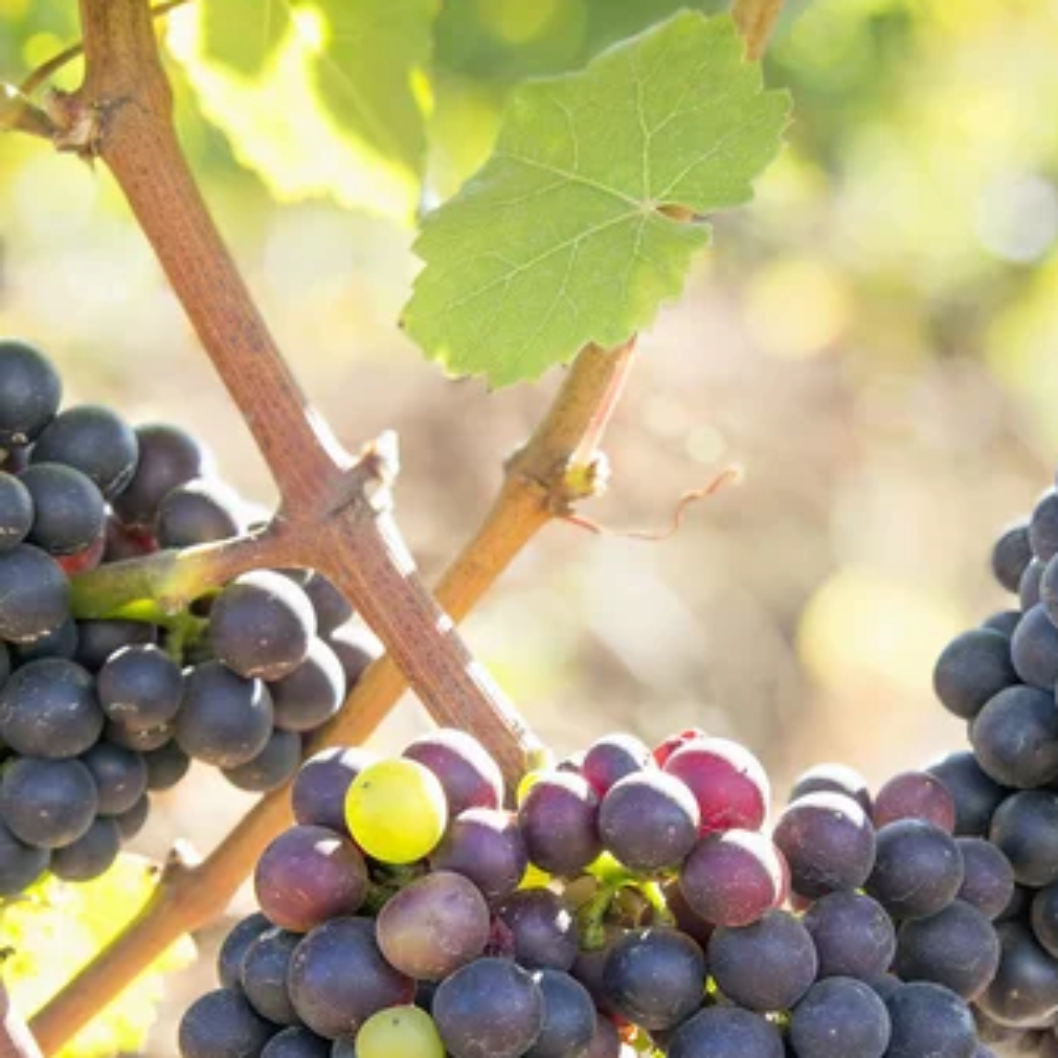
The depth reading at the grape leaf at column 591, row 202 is 19.6 inches.
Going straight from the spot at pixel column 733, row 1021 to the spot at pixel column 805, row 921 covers 0.8 inches.
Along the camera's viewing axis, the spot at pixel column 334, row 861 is 16.7 inches out.
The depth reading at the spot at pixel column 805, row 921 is 17.6 inches.
